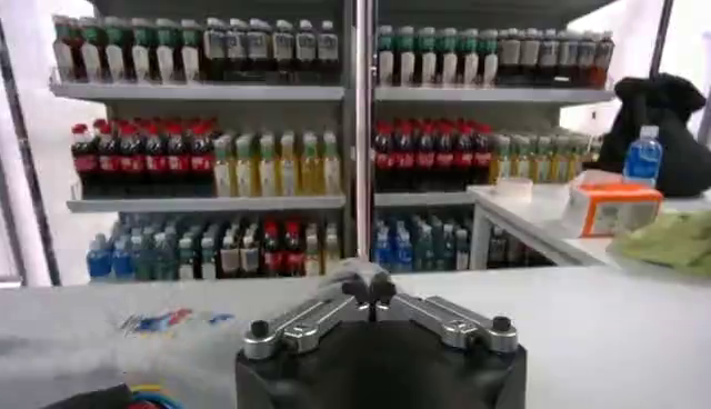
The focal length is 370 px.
### Quick one: the spot at pixel column 12, row 292 or the spot at pixel column 690, row 387, which is farther out from the camera? Reply in plain English.
In this photo, of the spot at pixel column 690, row 387 and the spot at pixel column 12, row 292, the more distant one is the spot at pixel column 12, row 292.

### Tell me the distance from the viewpoint to the spot at pixel column 543, row 19. (in centimeters) Reply in plain English.
The distance between the lens and the spot at pixel column 543, row 19 is 150.5 cm.

### which of the spot at pixel column 653, row 293 and the spot at pixel column 104, row 60 does the camera see from farther away
Reply in plain English.
Of the pair the spot at pixel column 653, row 293 and the spot at pixel column 104, row 60, the one farther out is the spot at pixel column 104, row 60.

### The spot at pixel column 472, row 67 further away than the spot at pixel column 300, row 281? Answer yes or no.
yes

### Please give distance of the spot at pixel column 653, row 293 from the spot at pixel column 472, row 67. (in centimeters) Reply in plain English.
distance from the spot at pixel column 653, row 293 to the spot at pixel column 472, row 67 is roughly 96.2 cm

